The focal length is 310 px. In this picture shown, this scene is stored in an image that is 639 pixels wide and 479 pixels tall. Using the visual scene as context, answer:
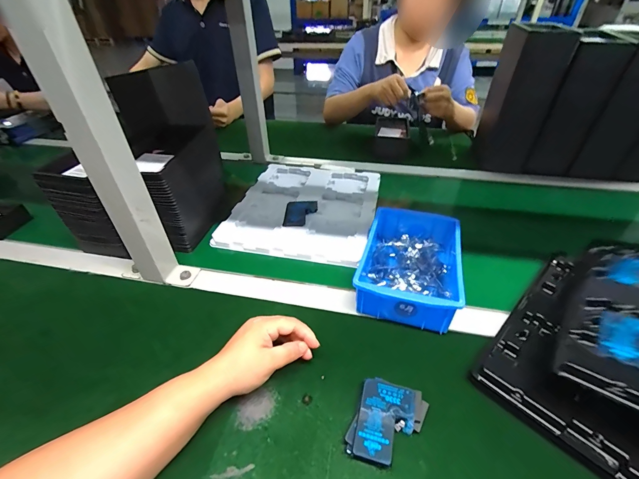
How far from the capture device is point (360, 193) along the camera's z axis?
2.231 feet

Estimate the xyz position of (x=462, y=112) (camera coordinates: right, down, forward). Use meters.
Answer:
(0.412, -0.366, 0.888)

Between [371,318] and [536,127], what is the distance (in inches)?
24.79

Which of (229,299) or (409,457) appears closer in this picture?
(409,457)

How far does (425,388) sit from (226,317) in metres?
0.267

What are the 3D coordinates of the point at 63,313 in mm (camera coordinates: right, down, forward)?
(-367, 107, 442)

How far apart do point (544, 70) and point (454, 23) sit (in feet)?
1.764

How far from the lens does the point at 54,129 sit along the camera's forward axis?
1.007 m

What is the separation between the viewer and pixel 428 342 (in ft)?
1.274

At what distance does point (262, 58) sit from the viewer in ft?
3.701

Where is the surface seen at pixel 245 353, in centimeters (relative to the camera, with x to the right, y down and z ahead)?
(-7.5, 11.6, 31.2)

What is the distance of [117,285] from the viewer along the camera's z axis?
482mm

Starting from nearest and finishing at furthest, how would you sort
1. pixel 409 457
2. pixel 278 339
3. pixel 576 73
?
1. pixel 409 457
2. pixel 278 339
3. pixel 576 73

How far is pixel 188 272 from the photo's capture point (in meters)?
0.492

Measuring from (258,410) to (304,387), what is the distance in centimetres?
5.4

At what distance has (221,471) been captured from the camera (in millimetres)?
287

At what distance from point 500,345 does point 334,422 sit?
0.211 metres

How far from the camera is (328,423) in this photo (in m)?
0.318

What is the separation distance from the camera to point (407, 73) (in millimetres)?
1059

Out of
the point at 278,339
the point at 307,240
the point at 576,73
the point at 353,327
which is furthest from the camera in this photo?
the point at 576,73

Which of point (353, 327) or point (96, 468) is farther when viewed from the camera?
point (353, 327)

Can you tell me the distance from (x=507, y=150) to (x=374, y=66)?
0.538m

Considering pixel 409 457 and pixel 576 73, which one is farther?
pixel 576 73
